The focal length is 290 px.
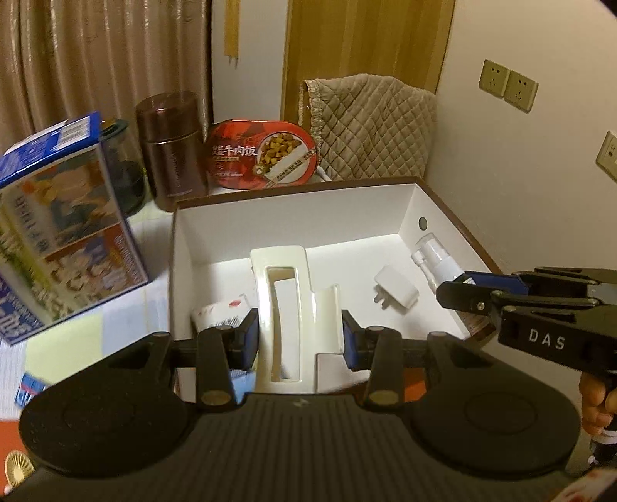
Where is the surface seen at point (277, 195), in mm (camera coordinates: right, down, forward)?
(-29, -61, 349)

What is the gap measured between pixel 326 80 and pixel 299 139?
0.171 metres

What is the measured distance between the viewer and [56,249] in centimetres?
23.7

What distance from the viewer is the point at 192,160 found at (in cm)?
44.4

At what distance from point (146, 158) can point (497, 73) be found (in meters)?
0.832

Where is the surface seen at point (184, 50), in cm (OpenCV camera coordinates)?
(-53.0, -89.1, 101.5)

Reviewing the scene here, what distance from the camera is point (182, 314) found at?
251 millimetres

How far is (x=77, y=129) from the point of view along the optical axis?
0.725ft

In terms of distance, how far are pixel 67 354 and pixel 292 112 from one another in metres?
0.613

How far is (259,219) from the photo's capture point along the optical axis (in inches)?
14.49

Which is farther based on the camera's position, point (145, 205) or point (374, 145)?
point (374, 145)

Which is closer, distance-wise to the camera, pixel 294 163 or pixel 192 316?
pixel 192 316

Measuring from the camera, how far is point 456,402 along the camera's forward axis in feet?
0.172

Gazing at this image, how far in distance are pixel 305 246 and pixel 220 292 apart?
0.465ft

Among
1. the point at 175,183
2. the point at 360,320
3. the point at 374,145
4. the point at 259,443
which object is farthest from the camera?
the point at 374,145

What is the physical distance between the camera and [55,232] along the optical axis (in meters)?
0.227

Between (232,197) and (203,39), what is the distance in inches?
43.30

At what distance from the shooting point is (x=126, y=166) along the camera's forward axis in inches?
16.65

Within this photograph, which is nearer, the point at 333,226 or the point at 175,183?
the point at 333,226

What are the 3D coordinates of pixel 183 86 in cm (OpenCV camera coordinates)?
(-56.4, -76.4, 115.1)

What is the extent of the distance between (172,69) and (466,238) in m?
1.335

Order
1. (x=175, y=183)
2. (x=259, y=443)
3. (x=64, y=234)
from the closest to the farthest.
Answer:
(x=259, y=443)
(x=64, y=234)
(x=175, y=183)

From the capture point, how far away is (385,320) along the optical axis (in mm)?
356
